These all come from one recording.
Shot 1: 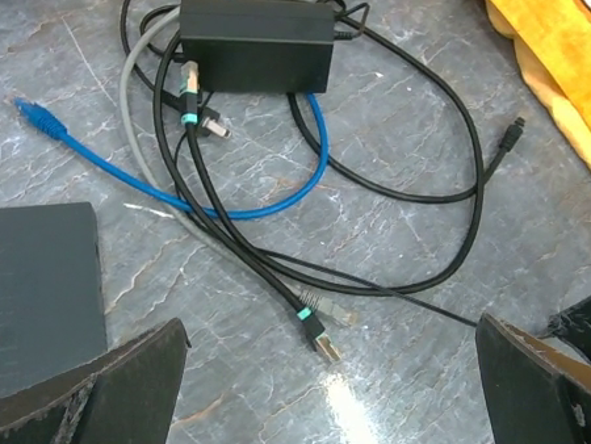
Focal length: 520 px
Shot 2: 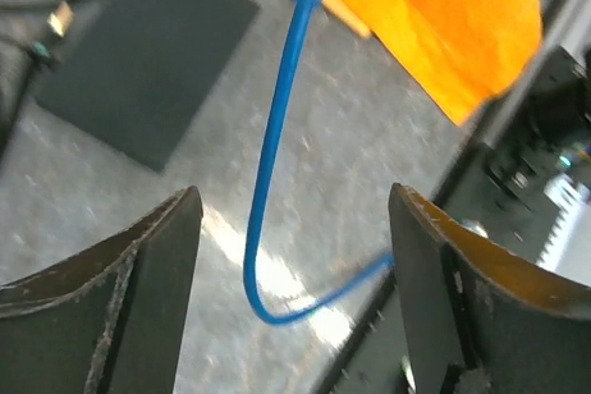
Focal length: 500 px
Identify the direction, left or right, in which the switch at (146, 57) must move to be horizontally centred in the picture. Right.
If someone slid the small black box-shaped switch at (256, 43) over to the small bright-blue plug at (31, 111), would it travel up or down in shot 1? Down.
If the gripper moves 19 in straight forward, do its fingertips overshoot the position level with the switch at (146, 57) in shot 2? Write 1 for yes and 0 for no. 1
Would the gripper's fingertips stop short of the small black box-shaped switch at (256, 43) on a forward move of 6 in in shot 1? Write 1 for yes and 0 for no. 1
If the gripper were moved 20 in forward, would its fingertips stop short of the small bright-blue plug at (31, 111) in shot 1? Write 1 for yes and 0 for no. 0
